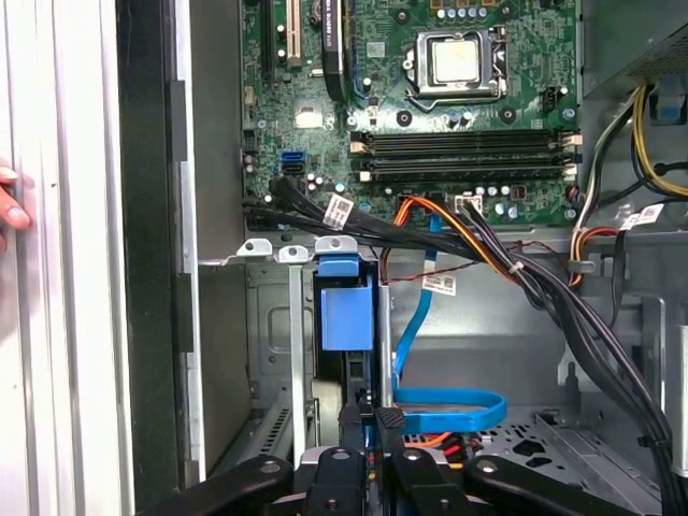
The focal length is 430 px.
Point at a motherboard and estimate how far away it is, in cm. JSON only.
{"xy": [381, 102], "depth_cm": 31.5}
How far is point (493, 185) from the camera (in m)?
0.308
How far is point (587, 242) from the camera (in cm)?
28.9
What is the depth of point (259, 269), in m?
0.334
